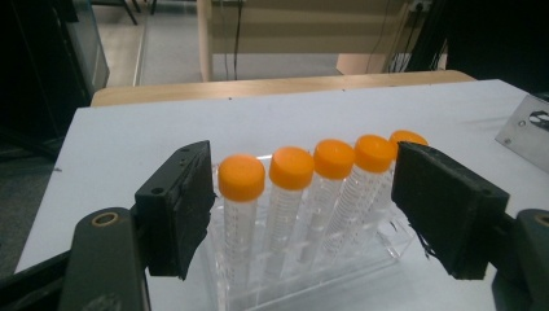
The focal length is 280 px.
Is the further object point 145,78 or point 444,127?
point 145,78

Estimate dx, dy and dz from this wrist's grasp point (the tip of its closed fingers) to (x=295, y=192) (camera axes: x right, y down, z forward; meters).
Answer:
(0.001, 0.010, 0.019)

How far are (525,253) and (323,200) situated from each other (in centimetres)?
10.1

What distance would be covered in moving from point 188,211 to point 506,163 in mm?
437

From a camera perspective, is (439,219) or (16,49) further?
(16,49)

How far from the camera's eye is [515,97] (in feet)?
1.778

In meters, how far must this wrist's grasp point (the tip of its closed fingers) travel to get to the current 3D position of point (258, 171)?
0.020

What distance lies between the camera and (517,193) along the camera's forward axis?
319mm

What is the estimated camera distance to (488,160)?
0.367m

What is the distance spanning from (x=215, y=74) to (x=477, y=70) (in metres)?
1.398

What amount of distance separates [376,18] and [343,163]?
1774 millimetres

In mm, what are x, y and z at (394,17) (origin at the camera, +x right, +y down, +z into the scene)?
(706, -810, 1643)

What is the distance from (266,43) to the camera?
1557 millimetres

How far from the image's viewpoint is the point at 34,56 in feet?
3.452

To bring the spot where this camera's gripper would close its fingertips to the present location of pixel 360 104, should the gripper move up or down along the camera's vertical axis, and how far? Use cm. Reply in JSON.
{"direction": "up", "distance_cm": 8.9}

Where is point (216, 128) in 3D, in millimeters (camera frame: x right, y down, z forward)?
(-73, -33, 359)

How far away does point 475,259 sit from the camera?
0.071 m

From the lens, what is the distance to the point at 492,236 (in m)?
0.068

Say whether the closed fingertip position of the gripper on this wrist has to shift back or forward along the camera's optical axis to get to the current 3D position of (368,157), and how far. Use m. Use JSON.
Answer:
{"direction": "forward", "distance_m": 0.031}

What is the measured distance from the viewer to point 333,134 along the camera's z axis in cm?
37.8

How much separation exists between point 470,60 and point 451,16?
237 mm

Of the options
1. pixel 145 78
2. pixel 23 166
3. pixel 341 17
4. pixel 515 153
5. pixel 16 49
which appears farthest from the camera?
pixel 145 78

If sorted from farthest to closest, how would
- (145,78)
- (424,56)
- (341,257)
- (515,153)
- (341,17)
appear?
(145,78) > (341,17) > (424,56) > (515,153) > (341,257)

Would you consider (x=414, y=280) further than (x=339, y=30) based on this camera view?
No

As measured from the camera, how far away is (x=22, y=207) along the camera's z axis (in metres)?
1.021

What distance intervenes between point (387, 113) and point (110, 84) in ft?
6.288

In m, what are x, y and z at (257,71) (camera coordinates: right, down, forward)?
(-0.133, -0.646, 2.183)
